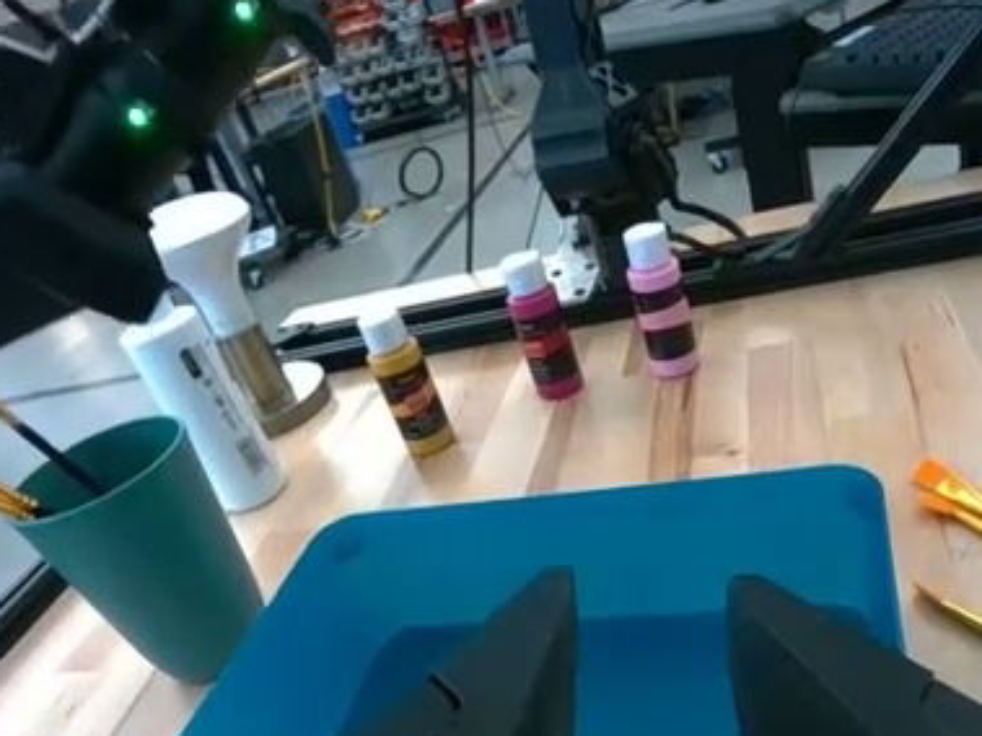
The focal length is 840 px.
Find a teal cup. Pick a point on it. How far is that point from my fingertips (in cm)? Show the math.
Where the fingertips would meet: at (653, 605), depth ≈ 11.0 cm
Teal cup: at (138, 542), depth ≈ 37.2 cm
Ahead = object depth − fingertip depth = 37.2 − 11.0 = 26.2 cm
Right of the fingertips ≈ -20.5 cm
Down from the fingertips ≈ 1.9 cm
Straight-line distance = √(ahead² + right² + down²) = √(26.2² + (-20.5)² + 1.9²) = 33.3 cm
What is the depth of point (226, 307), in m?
0.624
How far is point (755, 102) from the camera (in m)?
0.885
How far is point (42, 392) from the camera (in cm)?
361.6
